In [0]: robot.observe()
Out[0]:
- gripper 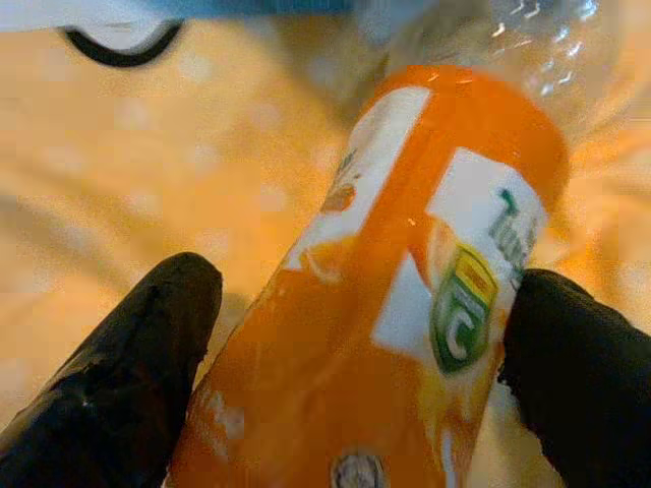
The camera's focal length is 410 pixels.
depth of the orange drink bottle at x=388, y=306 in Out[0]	7.0 centimetres
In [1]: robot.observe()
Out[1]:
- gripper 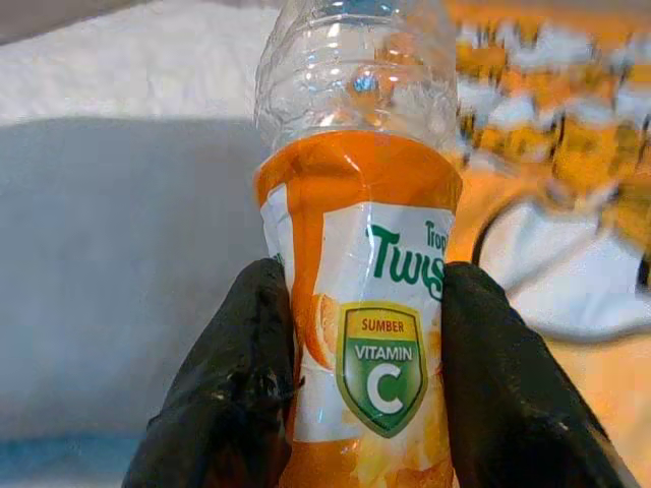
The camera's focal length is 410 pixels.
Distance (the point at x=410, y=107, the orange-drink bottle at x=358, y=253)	4.4 centimetres
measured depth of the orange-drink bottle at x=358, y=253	7.6 centimetres
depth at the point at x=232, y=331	6.9 centimetres
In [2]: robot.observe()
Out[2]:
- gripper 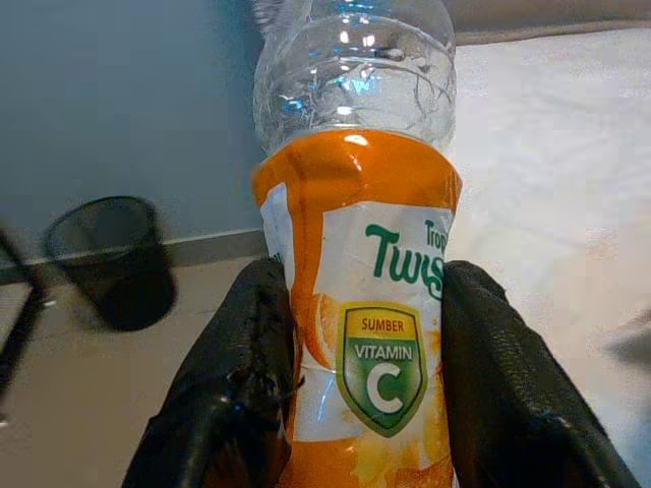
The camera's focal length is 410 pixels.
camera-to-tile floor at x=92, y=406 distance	85.5 centimetres
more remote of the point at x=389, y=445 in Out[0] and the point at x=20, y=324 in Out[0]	The point at x=20, y=324 in Out[0]
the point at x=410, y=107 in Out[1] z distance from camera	9.9 centimetres
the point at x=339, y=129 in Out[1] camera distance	8.8 centimetres
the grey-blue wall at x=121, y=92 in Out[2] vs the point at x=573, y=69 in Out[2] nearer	The point at x=573, y=69 in Out[2]
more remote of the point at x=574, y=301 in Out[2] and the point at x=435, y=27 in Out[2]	The point at x=574, y=301 in Out[2]
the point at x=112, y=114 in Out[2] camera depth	86.4 centimetres
